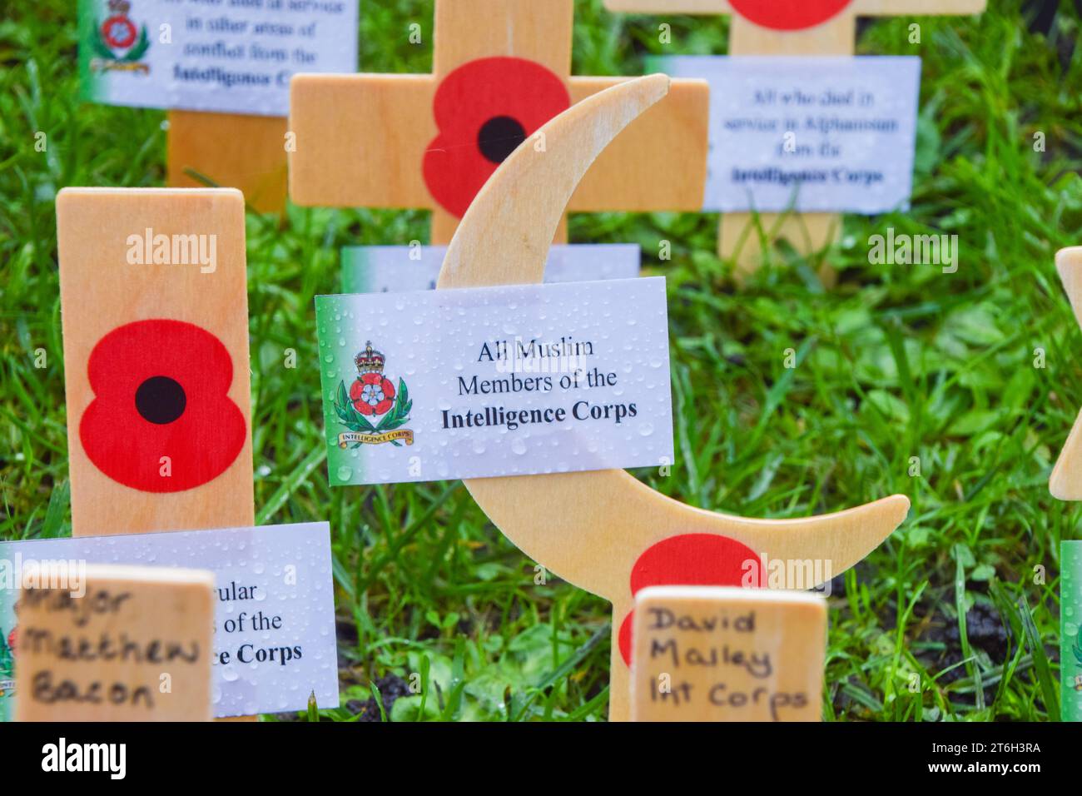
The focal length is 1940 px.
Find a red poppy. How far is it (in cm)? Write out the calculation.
Position in the image: (161, 407)
Edge pixels: (146, 320), (176, 490)
Span in the image = √((176 - 146)² + (490 - 320)²) = 173 px
True span ≈ 2.3 cm
Distance from the camera = focal length · true span / span in the image = 1940 · 2.3 / 173 = 25.8 cm
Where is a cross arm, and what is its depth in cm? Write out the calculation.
Position in the image: (360, 140)
Edge pixels: (289, 159), (433, 121)
Span in the image = √((433 - 289)² + (159 - 121)²) = 149 px
True span ≈ 2.5 cm
Distance from the camera = focal length · true span / span in the image = 1940 · 2.5 / 149 = 32.6 cm
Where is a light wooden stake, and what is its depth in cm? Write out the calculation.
Position in the image: (615, 504)
Edge pixels: (511, 157), (627, 716)
Span in the image = √((627 - 511)² + (716 - 157)²) = 571 px
True span ≈ 7.7 cm
Distance from the camera = focal length · true span / span in the image = 1940 · 7.7 / 571 = 26.2 cm
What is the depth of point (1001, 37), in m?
0.469
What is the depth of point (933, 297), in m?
0.403
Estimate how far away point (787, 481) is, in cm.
34.8
